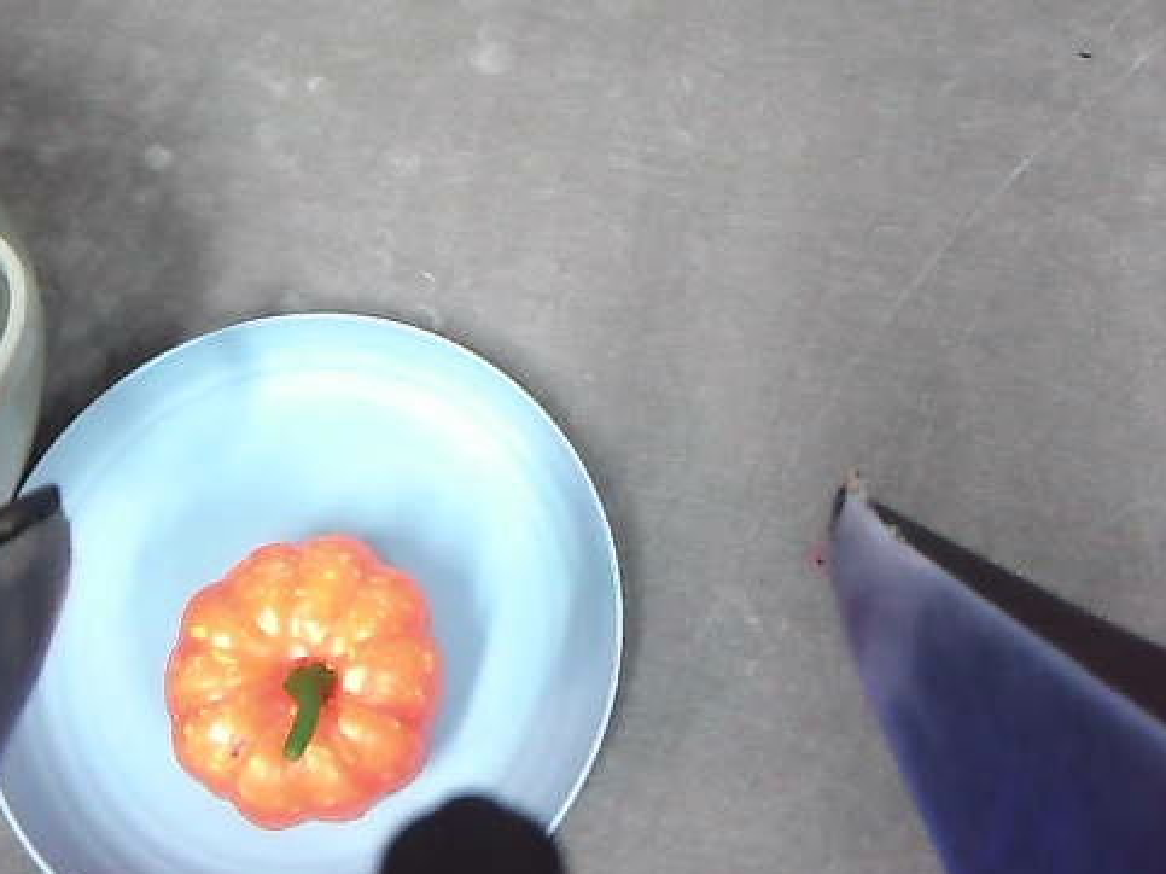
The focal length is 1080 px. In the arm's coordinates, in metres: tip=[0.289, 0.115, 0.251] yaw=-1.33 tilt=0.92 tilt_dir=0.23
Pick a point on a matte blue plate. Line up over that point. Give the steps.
Matte blue plate: at (459, 457)
Spot straight below the gripper: (436, 787)
Error right in the picture ≈ 0.006 m
Error up in the picture ≈ 0.105 m
Picture right, in the arm's axes = (cos(yaw), sin(yaw)) = (cos(-1.33), sin(-1.33)) = (0.238, -0.971)
Picture up, in the arm's axes = (-sin(yaw), cos(yaw)) = (0.971, 0.238)
Move = error right × picture right + error up × picture up = 0.006 × (0.238, -0.971) + 0.105 × (0.971, 0.238) = (0.103, 0.019) m
New position = tip + move = (0.289, 0.115) + (0.103, 0.019) = (0.392, 0.134) m
Length of the move = √(0.103² + 0.019²) = 0.105 m
Lined up before moving (within 0.02 m)? 0.105 ≥ 0.02, so no
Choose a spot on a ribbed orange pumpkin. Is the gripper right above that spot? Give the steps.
Ribbed orange pumpkin: at (307, 679)
Spot straight below the gripper: (436, 787)
Error right in the picture ≈ -0.035 m
Error up in the picture ≈ 0.019 m
Picture right, in the arm's axes = (cos(yaw), sin(yaw)) = (cos(-1.33), sin(-1.33)) = (0.238, -0.971)
Picture up, in the arm's axes = (-sin(yaw), cos(yaw)) = (0.971, 0.238)
Move = error right × picture right + error up × picture up = -0.035 × (0.238, -0.971) + 0.019 × (0.971, 0.238) = (0.010, 0.039) m
New position = tip + move = (0.289, 0.115) + (0.010, 0.039) = (0.299, 0.154) m
Length of the move = √(0.010² + 0.039²) = 0.040 m
Lined up (within 0.02 m)? 0.040 ≥ 0.02, so no
